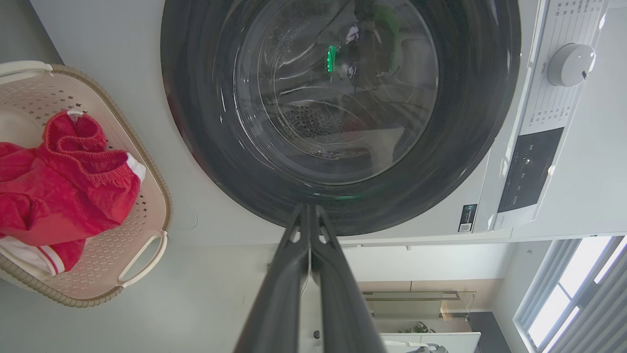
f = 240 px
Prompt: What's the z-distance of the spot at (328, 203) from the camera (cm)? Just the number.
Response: 41.3

